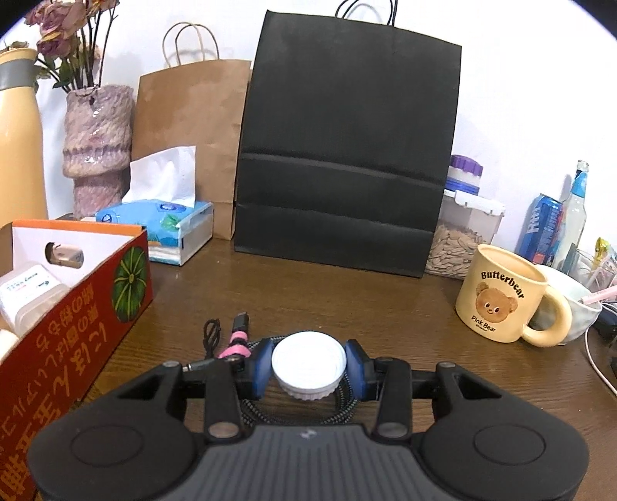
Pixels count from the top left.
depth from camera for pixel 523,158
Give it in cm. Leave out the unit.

38.3

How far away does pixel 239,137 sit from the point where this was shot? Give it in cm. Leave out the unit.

35.8

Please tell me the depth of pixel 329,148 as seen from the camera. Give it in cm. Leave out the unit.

31.2

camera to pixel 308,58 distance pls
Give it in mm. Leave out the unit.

269

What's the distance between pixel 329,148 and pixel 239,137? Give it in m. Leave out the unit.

0.136

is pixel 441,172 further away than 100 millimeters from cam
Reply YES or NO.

YES

